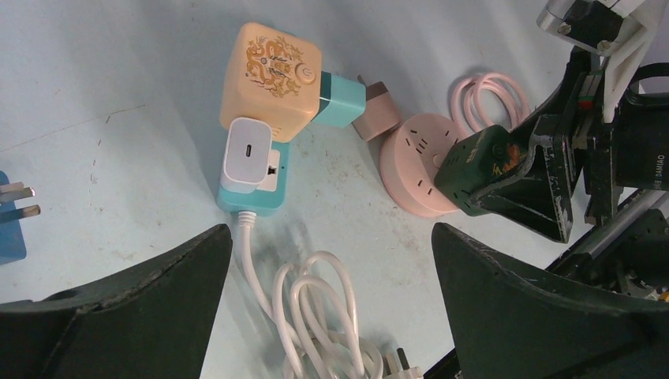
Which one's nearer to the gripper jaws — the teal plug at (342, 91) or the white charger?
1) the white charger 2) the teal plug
1
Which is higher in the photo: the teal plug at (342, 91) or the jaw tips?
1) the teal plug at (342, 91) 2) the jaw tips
1
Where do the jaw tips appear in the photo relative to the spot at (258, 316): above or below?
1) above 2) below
1
